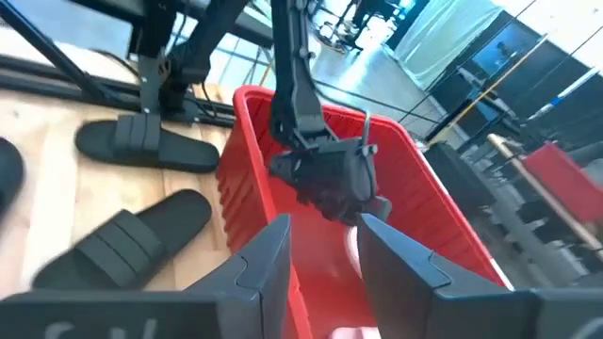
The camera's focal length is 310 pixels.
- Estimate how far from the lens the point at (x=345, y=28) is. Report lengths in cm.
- About 487.0 cm.
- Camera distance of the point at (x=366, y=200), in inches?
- It's about 15.4 in away.
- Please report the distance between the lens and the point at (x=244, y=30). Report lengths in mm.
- About 903 mm.
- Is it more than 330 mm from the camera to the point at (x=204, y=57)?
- Yep
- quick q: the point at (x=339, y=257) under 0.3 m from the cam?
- Nope
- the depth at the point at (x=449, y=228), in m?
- It's about 0.612 m away.
